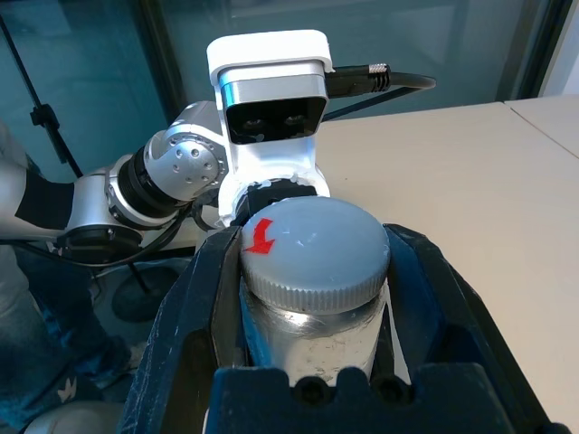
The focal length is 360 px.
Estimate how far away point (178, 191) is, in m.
0.310
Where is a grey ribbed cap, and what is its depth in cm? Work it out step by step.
Location: (317, 245)
Opposite edges: (241, 255), (389, 255)
Size in the image = 389 − 241 = 148 px
True size ≈ 4.8 cm
Distance from the camera = focal length × true size / size in the image = 360 × 4.8 / 148 = 11.7 cm
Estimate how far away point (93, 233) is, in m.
0.323
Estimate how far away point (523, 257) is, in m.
0.412
